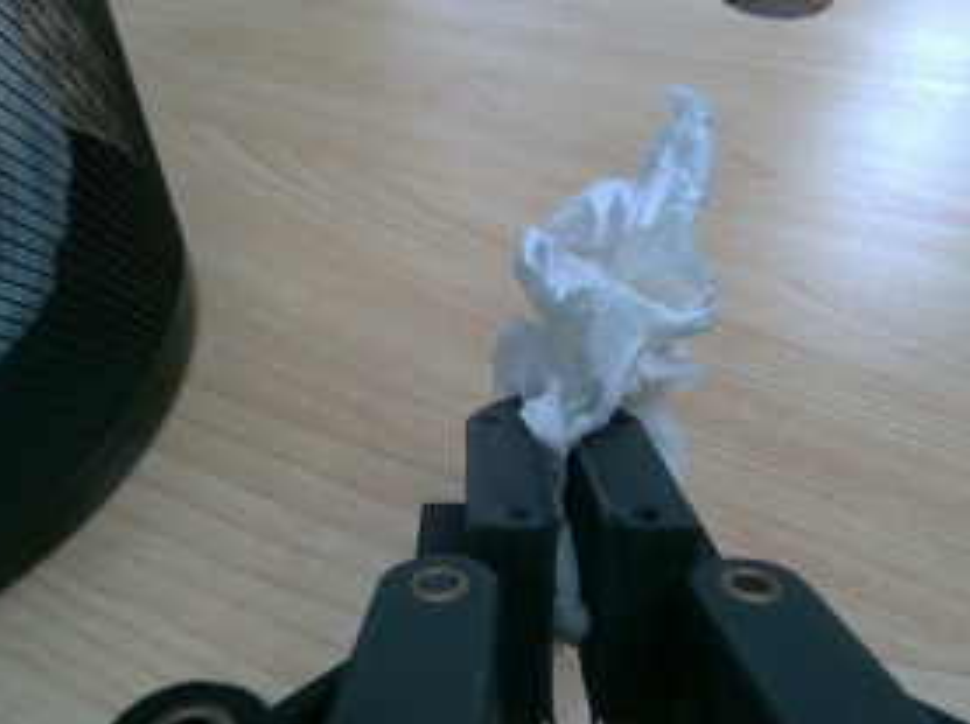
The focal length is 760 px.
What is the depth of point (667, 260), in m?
0.116
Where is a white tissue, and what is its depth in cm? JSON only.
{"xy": [614, 271], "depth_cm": 11.8}
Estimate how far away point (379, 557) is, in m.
0.168
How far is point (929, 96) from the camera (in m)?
0.276
